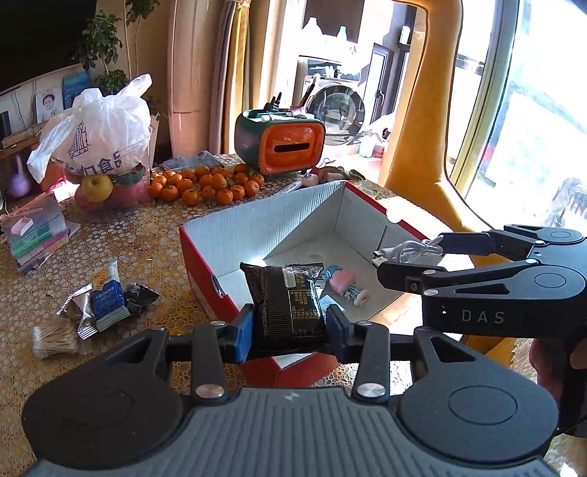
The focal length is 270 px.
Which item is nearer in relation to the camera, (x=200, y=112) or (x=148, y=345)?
(x=148, y=345)

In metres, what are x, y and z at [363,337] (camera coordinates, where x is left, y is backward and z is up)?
(-0.027, -0.096, -0.035)

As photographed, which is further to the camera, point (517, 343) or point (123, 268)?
point (517, 343)

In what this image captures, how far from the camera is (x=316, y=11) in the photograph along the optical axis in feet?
4.954

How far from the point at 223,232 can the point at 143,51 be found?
1.600m

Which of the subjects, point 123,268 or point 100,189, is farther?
point 100,189

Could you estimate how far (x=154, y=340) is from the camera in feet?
0.270

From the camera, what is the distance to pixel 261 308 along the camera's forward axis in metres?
0.135

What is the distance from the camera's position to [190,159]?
68.1 centimetres

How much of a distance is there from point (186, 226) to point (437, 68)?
0.768 meters

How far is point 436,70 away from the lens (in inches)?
22.93

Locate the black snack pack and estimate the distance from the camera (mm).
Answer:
(288, 301), 140 mm

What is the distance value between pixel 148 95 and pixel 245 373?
1.742 m

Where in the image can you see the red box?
(206, 257)

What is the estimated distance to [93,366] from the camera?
5.8 cm

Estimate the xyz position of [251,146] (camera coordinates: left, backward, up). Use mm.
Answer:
(88, -589, 221)

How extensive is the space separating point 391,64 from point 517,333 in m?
2.821

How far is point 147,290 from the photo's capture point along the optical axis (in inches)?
12.68

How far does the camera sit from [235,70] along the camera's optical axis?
49.29 inches
